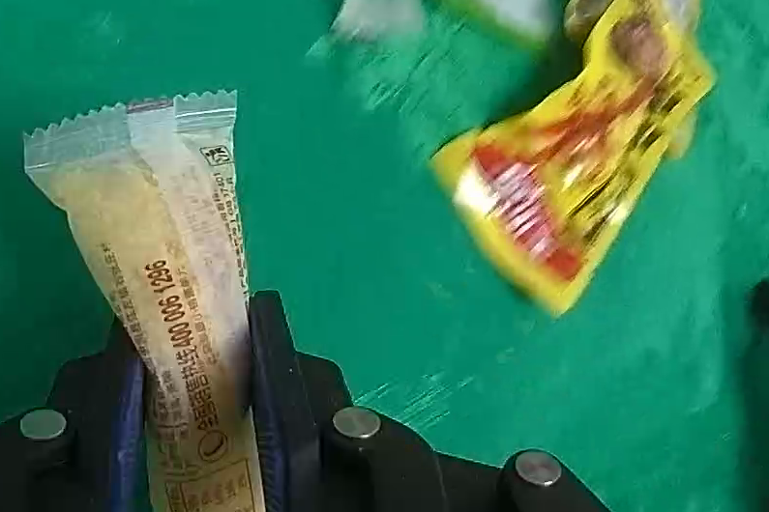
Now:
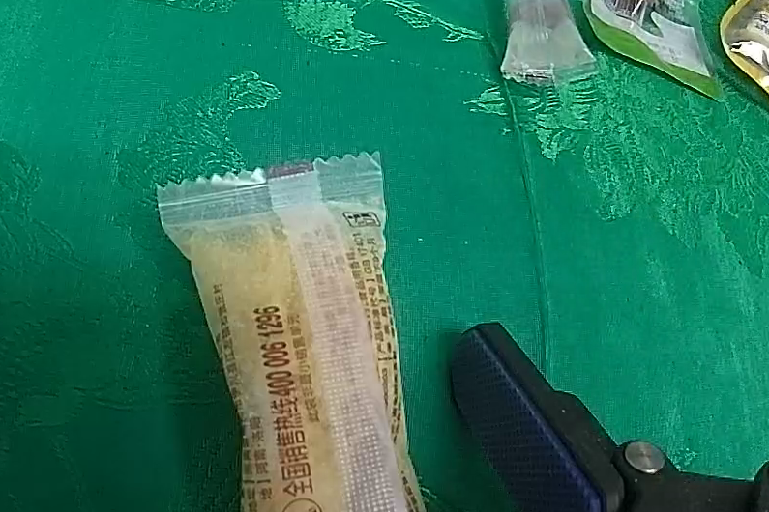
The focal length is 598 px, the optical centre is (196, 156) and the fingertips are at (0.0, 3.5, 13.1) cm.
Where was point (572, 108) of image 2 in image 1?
[398, 62]
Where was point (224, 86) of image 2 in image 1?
[77, 27]
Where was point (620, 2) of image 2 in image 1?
out of view
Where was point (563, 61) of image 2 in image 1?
[396, 21]
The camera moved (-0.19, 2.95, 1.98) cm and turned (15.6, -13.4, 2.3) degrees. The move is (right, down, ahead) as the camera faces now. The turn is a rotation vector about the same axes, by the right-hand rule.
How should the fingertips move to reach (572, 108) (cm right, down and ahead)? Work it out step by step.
In image 1: (398, 62)
Lens distortion: large, but it mostly cancels out here
Without the rotation = (398, 62) rotated by (-15.6, 13.4, -2.3) degrees = (568, 213)
Shift in y = 213 - 108 = 105 px
Pixels from centre = 213 - 156 = 57 px
Depth = (focal length × move down - pixels from centre × move ahead) / shift = (598 × 2.95 - 57 × 1.98) / 105 = (1764.1 - 112.86) / 105 = 1651.24 / 105 = 15.7 cm
Right of the camera ≈ 11.5 cm
Down from the camera ≈ -1.5 cm
Offset = (right, down, depth) - fingertips = (11.5, -1.5, 15.7) - (0.0, 3.5, 13.1) = (11.5, -5.0, 2.6) cm
If I closed now, would that point be between the fingertips? no
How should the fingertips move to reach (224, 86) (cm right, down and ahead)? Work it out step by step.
In image 1: (77, 27)
Lens distortion: small
Without the rotation = (77, 27) rotated by (-15.6, 13.4, -2.3) degrees = (218, 195)
Shift in y = 195 - 86 = 109 px
Pixels from centre = 195 - 156 = 39 px
Depth = (focal length × move down - pixels from centre × move ahead) / shift = (598 × 2.95 - 39 × 1.98) / 109 = (1764.1 - 77.22) / 109 = 1686.88 / 109 = 15.5 cm
Right of the camera = (x - centre x) × depth / focal length = (224 - 196) × 15.5 / 598 = 0.7 cm
Down from the camera = (y - centre y) × depth / focal length = (86 - 156) × 15.5 / 598 = -1.8 cm
Offset = (right, down, depth) - fingertips = (0.7, -1.8, 15.5) - (0.0, 3.5, 13.1) = (0.7, -5.3, 2.4) cm
If I closed now, would that point be between the fingertips? no
